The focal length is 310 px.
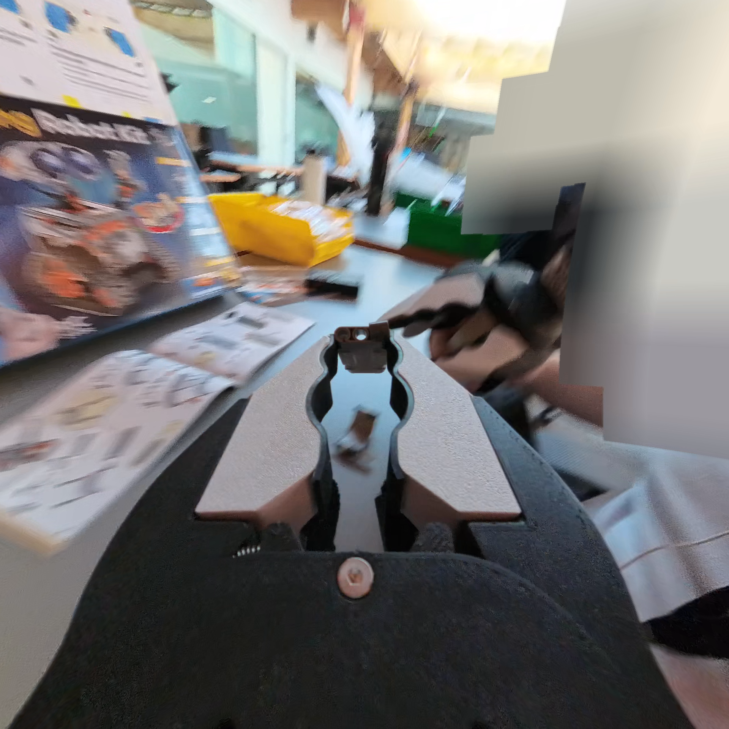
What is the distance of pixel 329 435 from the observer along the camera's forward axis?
29.3 cm

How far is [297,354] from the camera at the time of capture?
1.313 feet

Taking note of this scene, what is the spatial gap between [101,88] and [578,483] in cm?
83.2

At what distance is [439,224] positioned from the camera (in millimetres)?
916

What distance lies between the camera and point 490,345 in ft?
0.693

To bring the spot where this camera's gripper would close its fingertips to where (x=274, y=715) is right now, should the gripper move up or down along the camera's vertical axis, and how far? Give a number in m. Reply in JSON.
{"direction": "down", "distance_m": 0.058}

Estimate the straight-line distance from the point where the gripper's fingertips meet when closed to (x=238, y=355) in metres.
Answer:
0.257

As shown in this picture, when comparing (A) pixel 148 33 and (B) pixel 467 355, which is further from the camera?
(A) pixel 148 33

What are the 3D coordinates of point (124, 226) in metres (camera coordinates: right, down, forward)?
(-0.276, -0.158, 0.352)

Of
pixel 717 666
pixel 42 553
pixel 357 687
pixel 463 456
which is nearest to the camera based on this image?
pixel 357 687

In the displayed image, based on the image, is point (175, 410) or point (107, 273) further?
point (107, 273)

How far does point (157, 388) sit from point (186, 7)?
6.311 m

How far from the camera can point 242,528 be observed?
0.201 feet

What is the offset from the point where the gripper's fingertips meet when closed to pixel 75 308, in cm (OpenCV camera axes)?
(-29.2, -4.3, 15.7)

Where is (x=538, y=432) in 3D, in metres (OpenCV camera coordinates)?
(0.266, 0.104, 0.467)

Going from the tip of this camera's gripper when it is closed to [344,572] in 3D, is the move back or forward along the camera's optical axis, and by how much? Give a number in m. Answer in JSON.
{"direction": "back", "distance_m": 0.101}

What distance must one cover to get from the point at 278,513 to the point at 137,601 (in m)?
0.025

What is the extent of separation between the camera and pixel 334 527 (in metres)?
0.221

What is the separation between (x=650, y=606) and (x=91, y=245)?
54.7cm

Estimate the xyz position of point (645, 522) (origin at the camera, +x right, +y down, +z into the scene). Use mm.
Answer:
(190, 107, 207)

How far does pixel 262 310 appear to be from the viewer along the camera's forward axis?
48.1cm

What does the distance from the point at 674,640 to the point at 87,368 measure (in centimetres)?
49.2

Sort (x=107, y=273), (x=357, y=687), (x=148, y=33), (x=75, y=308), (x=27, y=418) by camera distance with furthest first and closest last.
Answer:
(x=148, y=33)
(x=107, y=273)
(x=75, y=308)
(x=27, y=418)
(x=357, y=687)

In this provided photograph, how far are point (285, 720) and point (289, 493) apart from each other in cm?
3.4

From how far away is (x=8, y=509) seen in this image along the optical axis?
0.200 metres

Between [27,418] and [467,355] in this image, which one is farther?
[27,418]

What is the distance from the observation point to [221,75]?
4663 millimetres
